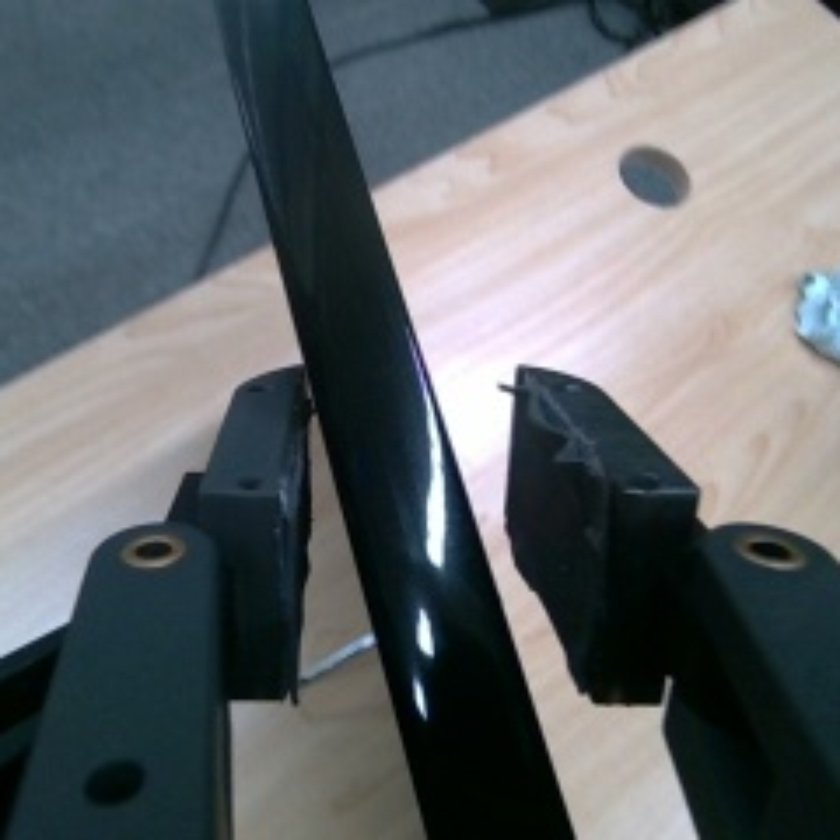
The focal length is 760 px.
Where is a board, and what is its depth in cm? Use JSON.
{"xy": [393, 474], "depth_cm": 9.0}
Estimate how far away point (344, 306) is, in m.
0.10
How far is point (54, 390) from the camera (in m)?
0.38
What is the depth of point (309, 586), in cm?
35.5
